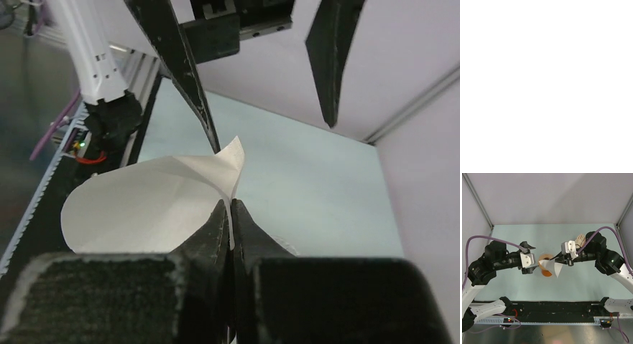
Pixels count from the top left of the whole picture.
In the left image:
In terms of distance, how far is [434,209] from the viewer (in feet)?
2.277

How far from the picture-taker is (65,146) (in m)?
0.554

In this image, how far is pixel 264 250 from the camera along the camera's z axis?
0.081m

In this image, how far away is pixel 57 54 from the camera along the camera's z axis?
66.0 centimetres

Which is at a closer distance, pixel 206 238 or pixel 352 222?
pixel 206 238

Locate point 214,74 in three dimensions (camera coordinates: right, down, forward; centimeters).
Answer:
(-5.3, -28.4, 80.5)

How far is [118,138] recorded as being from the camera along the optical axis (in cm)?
53.0

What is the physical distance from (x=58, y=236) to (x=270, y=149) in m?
0.514

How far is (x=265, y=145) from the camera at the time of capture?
751 mm

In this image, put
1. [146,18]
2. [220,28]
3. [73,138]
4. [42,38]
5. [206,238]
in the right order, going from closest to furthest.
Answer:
1. [206,238]
2. [146,18]
3. [220,28]
4. [73,138]
5. [42,38]

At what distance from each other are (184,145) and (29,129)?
308 mm

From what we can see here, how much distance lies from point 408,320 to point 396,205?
35.33 inches

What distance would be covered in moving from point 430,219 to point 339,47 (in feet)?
2.291

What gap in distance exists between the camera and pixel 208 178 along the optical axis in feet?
0.504

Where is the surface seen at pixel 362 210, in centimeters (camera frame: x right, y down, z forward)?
(35.1, 10.0, 75.8)

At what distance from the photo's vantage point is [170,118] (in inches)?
26.96

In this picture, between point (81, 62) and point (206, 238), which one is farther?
point (81, 62)
